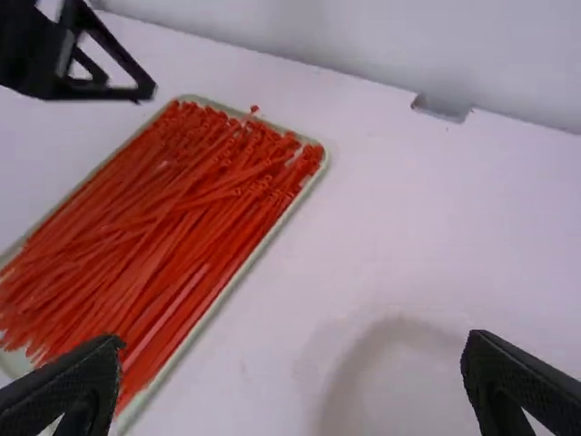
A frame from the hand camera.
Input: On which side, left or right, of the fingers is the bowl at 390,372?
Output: right
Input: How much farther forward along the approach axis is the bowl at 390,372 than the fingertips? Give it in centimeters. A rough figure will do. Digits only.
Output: 13
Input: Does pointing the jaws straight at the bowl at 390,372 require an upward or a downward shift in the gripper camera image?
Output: down
